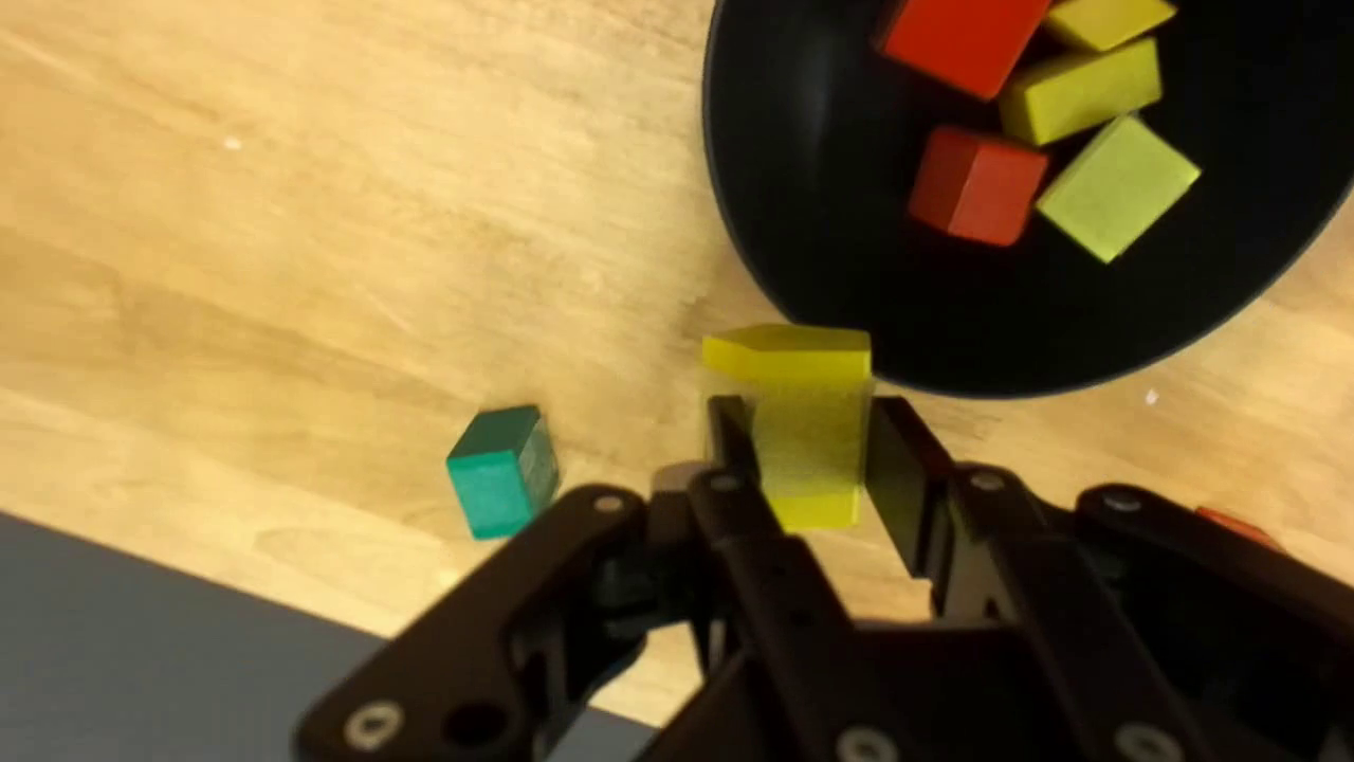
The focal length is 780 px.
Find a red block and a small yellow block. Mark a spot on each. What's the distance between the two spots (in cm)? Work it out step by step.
Red block: pixel (980, 173), depth ≈ 22.8 cm
Small yellow block: pixel (1130, 176), depth ≈ 22.5 cm
Difference in the image plane ≈ 4.2 cm
Depth difference = 22.8 - 22.5 = 0.3 cm
Straight-line distance = √(difference in the image plane² + depth difference²) = √(4.2² + 0.3²) = 4.2 cm
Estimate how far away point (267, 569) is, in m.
0.368
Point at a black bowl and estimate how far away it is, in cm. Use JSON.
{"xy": [1012, 321], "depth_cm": 24.8}
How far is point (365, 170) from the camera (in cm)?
28.3
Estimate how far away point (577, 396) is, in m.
0.317
